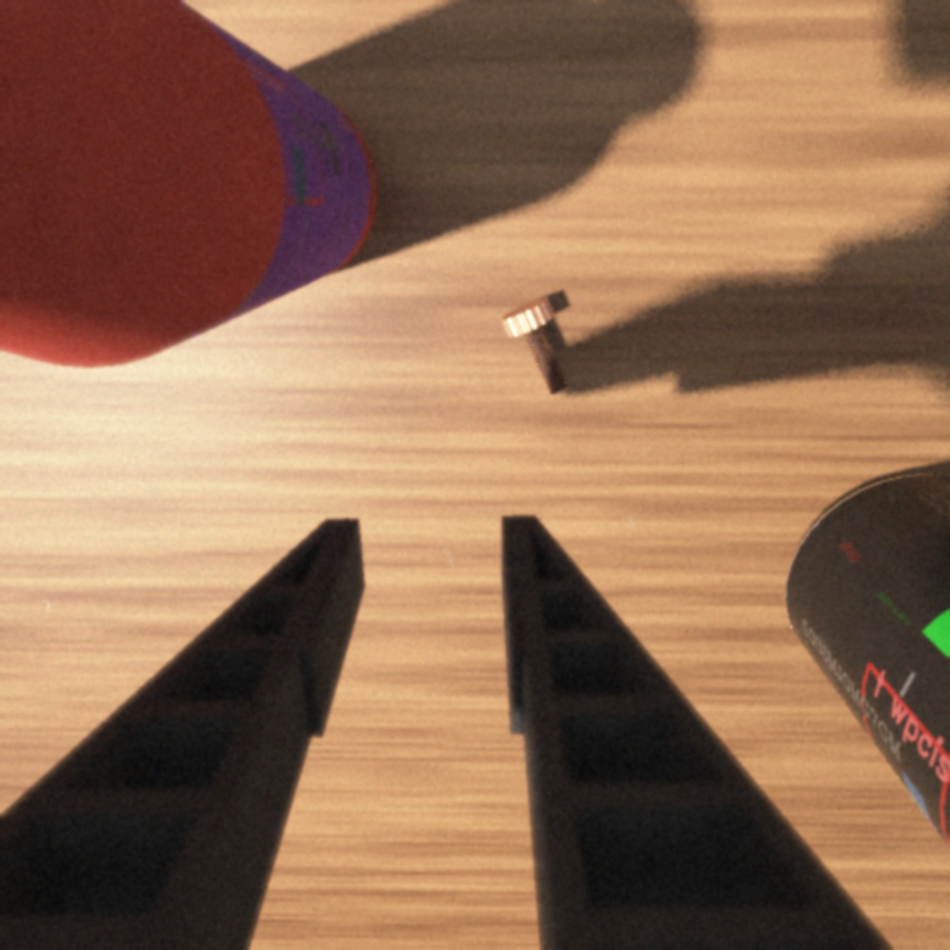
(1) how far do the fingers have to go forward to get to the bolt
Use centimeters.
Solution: The bolt: 8.2 cm.
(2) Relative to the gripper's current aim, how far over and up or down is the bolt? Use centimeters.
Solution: 2.5 cm to the right and 2.3 cm up, roughly.
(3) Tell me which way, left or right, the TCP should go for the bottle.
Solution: Going by the photo, left.
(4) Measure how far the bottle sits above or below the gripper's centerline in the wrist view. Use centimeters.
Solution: Approximately 6.4 cm up.
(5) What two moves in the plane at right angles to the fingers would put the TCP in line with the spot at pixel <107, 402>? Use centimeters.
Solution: 10.5 cm to the left and 0.2 cm up, roughly.
